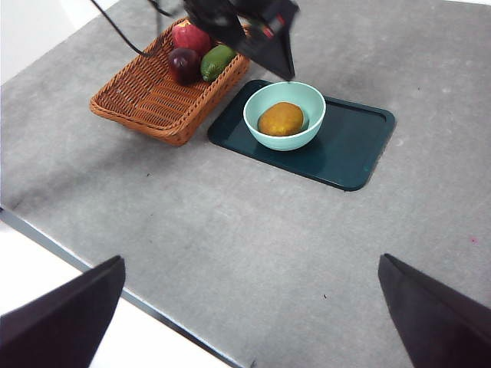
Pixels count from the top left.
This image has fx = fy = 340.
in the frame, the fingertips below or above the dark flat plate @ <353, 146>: below
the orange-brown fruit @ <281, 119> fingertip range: 410 millimeters
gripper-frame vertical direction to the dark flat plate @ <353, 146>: down
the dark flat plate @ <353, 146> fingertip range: 429 millimeters
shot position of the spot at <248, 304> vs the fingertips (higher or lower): lower
